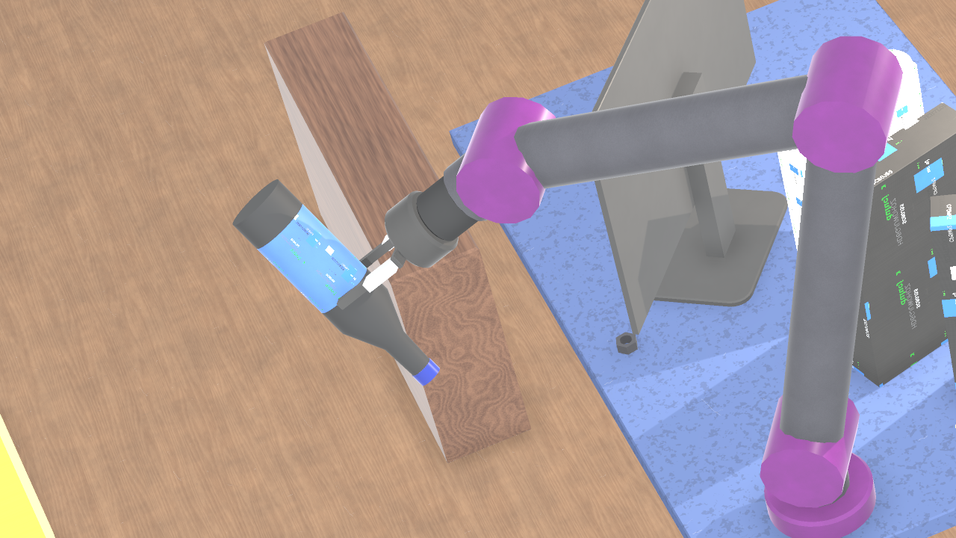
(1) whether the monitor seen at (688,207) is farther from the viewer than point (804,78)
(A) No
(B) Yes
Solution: (B)
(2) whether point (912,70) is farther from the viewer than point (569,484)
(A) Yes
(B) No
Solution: (B)
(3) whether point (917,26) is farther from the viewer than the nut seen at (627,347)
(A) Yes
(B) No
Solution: (A)
